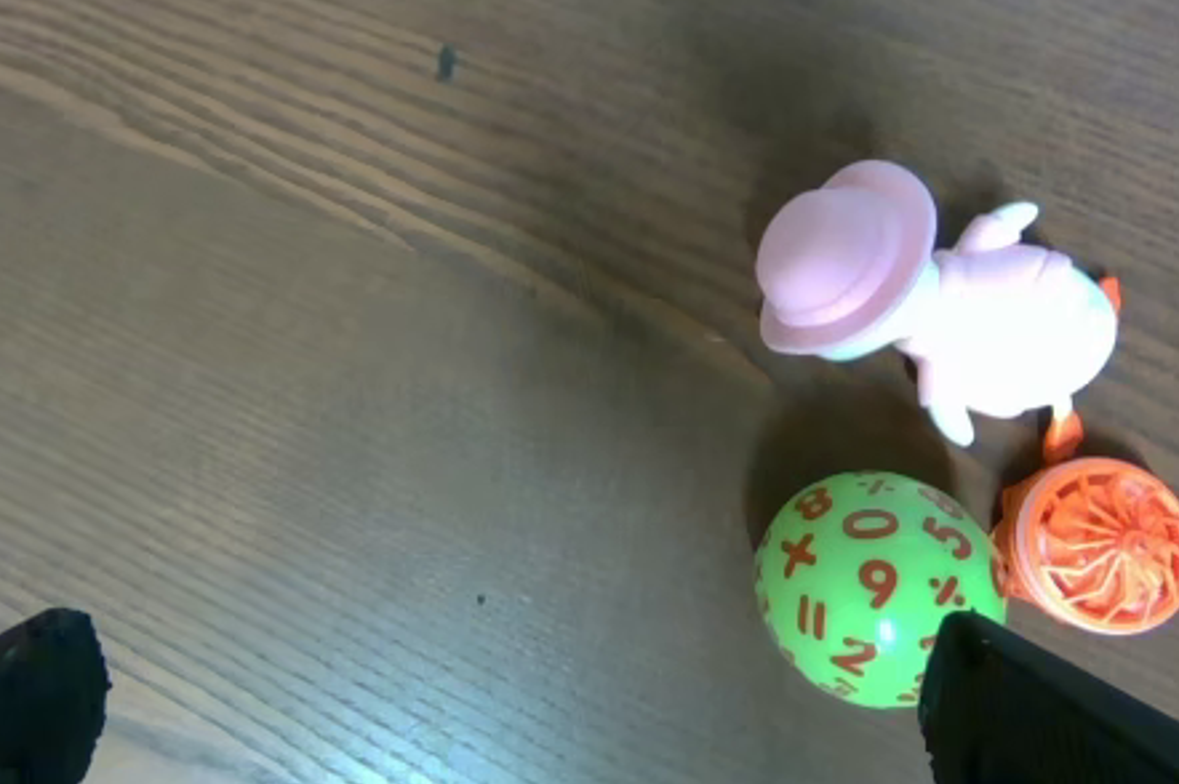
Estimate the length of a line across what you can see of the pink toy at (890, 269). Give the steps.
Actual size ≈ 10.3 cm
Opposite edges: (779, 212), (1094, 375)
Size in pixels = sqrt((1094 - 779)^2 + (375 - 212)^2) = 355 px
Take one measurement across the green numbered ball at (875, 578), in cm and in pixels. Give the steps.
Actual size ≈ 6.3 cm
Opposite edges: (790, 659), (957, 502)
Size in pixels = sqrt((957 - 790)^2 + (659 - 502)^2) = 229 px
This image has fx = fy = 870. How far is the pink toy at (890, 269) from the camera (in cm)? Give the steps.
Depth = focal length * actual size / size in pixels = 870 * 10.3 / 355 = 25.2 cm
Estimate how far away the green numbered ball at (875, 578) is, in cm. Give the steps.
Depth = focal length * actual size / size in pixels = 870 * 6.3 / 229 = 23.9 cm
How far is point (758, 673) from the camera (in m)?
0.28
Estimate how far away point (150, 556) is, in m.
0.30
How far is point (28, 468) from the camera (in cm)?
31.0
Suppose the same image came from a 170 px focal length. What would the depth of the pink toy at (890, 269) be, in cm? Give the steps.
Depth = focal length * actual size / size in pixels = 170 * 10.3 / 355 = 4.9 cm
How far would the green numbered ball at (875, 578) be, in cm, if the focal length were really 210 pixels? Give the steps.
Depth = focal length * actual size / size in pixels = 210 * 6.3 / 229 = 5.8 cm
